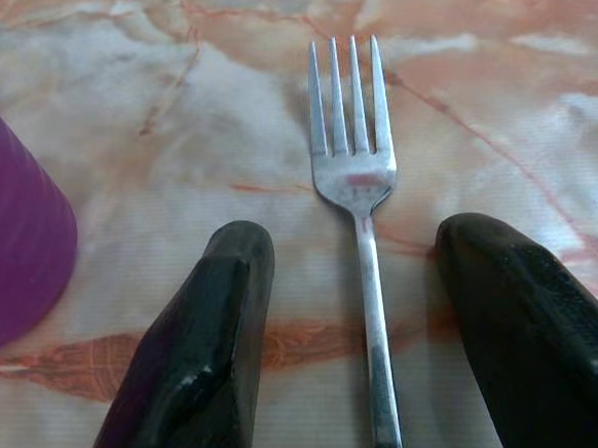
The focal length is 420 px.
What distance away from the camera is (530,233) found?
10.7 centimetres

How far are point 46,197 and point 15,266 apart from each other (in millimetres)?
20

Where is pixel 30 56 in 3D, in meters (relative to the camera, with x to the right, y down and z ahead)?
(-0.111, -0.069, 0.169)

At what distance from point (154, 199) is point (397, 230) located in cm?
7.2

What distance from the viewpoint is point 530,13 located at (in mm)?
148

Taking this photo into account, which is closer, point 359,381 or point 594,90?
point 359,381

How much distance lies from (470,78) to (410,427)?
0.108 meters

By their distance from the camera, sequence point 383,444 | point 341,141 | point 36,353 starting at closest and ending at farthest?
point 383,444, point 36,353, point 341,141

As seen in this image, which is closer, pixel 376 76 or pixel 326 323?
pixel 326 323

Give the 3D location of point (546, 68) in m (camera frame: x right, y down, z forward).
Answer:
(0.080, -0.051, 0.135)

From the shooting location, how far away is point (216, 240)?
95mm

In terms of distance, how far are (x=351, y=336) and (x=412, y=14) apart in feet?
0.402

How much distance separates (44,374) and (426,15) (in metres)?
0.168

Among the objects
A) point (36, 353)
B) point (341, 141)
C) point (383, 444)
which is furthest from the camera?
point (341, 141)

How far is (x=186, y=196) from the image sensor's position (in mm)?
124

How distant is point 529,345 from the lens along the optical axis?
63 mm

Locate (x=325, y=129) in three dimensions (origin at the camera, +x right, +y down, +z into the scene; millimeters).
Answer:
(8, -30, 130)

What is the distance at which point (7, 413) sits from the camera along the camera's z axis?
3.87 inches

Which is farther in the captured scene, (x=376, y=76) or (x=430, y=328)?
(x=376, y=76)

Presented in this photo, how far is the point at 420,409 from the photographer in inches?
3.45

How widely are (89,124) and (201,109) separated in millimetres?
41

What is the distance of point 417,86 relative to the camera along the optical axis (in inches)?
5.36

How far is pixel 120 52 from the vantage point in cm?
16.3
